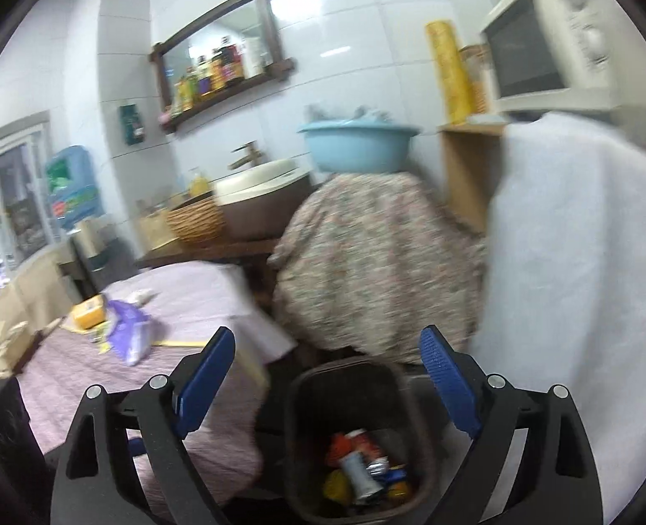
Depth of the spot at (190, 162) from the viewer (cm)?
I'd estimate 113.0 centimeters.
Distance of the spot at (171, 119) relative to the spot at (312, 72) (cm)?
About 70.3 centimeters.
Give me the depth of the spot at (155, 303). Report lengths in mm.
Estimated at 481 millimeters.
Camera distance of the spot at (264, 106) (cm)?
It's about 92.3 centimeters away.
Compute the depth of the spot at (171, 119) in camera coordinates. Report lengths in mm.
Estimated at 938 millimeters.
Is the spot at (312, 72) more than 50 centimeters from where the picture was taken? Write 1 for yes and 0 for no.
1
